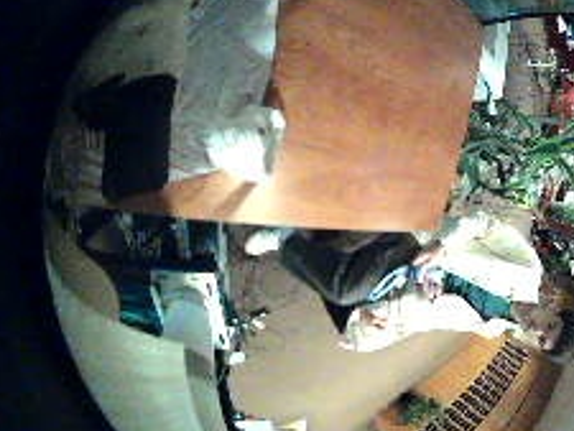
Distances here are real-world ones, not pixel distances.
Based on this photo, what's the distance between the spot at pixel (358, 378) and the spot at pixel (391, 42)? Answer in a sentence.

The real-world distance between the spot at pixel (358, 378) and the spot at pixel (391, 42) is approximately 287.9 cm.

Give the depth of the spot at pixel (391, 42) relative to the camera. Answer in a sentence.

From the lens, the spot at pixel (391, 42) is about 21.8 cm away.

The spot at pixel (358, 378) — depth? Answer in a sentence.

The camera sees the spot at pixel (358, 378) at a depth of 184.4 cm.

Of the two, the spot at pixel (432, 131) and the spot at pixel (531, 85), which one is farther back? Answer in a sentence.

Comparing the spot at pixel (432, 131) with the spot at pixel (531, 85), the object at greater depth is the spot at pixel (531, 85).

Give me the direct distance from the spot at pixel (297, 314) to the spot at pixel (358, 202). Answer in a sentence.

The distance of the spot at pixel (297, 314) from the spot at pixel (358, 202) is about 126.3 cm.

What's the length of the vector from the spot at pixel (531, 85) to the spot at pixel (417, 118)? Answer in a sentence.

The spot at pixel (531, 85) and the spot at pixel (417, 118) are 396.0 cm apart.

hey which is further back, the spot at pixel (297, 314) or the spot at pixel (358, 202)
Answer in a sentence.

Of the spot at pixel (297, 314) and the spot at pixel (358, 202), the one with the larger depth is the spot at pixel (297, 314).

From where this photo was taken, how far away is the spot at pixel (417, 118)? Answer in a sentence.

From where the picture was taken, the spot at pixel (417, 118) is about 26.7 cm away.

